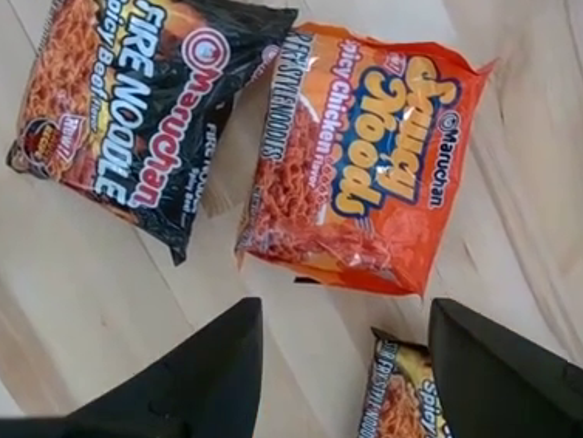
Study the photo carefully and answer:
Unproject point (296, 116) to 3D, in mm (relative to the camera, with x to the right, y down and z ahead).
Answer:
(3, -51, 252)

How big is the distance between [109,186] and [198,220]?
61 millimetres

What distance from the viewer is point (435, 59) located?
25.3 centimetres

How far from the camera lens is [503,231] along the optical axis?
295 millimetres

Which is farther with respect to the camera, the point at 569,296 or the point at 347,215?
the point at 569,296

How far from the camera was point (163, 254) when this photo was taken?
310 mm

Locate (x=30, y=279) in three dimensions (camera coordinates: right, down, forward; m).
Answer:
(-0.166, 0.039, 0.318)

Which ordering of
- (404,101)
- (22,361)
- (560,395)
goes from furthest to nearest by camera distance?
(22,361) > (404,101) > (560,395)

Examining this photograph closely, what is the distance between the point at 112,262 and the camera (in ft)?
1.027

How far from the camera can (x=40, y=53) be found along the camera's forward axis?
260mm

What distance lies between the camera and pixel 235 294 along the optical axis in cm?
31.1

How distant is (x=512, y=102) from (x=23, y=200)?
0.979 feet

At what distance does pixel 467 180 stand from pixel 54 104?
0.761ft

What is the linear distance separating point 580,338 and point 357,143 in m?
0.191

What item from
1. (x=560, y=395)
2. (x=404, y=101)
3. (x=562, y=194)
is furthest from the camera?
(x=562, y=194)

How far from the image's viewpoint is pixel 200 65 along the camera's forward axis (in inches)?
9.94

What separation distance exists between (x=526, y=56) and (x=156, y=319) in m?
0.271

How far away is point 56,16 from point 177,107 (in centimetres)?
7.6

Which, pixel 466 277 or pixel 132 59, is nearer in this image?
pixel 132 59

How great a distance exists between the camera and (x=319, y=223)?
253 millimetres

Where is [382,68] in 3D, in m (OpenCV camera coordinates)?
(0.046, -0.075, 0.252)

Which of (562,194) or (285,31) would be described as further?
(562,194)

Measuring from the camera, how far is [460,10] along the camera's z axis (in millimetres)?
279
